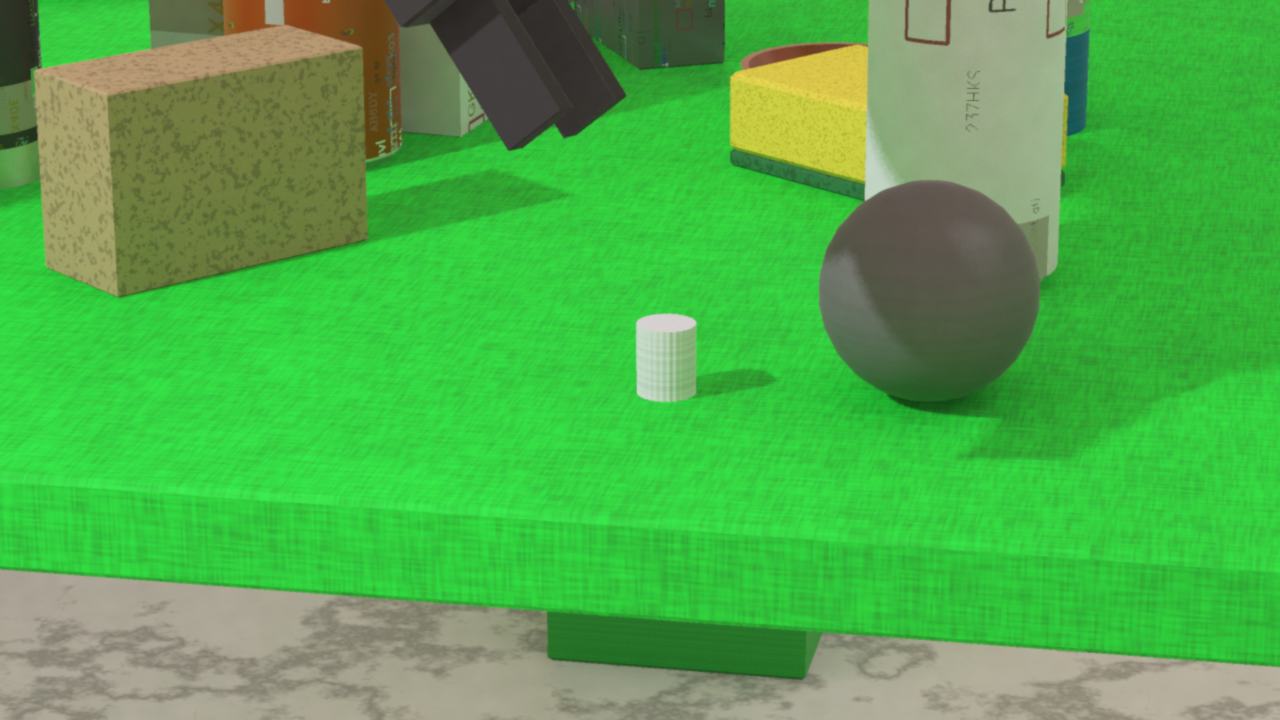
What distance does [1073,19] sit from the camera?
1311 millimetres

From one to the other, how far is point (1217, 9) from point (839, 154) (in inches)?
14.43

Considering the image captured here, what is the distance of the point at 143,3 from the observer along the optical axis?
156.0cm

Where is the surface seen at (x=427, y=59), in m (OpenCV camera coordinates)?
(-0.083, -0.117, 1.319)

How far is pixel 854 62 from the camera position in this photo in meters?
1.290

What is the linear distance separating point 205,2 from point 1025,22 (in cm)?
39.2

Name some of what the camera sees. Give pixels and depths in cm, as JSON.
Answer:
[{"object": "ball", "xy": [929, 290], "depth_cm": 98.6}, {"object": "cap", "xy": [666, 357], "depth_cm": 102.1}]

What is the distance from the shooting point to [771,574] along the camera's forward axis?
3.044ft

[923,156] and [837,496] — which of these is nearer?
[837,496]

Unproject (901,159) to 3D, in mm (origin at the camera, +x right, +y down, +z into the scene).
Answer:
(86, -66, 1109)

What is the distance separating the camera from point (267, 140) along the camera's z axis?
1151mm

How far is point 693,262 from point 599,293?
0.048 meters

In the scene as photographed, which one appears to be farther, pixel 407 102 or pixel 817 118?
pixel 407 102

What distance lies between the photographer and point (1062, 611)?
2.999 feet

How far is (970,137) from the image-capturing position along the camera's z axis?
109.8cm

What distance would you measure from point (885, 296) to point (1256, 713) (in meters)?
1.888

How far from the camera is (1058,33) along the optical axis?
1104 millimetres

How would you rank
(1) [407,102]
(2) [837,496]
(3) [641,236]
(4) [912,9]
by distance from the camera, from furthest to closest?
1. (1) [407,102]
2. (3) [641,236]
3. (4) [912,9]
4. (2) [837,496]
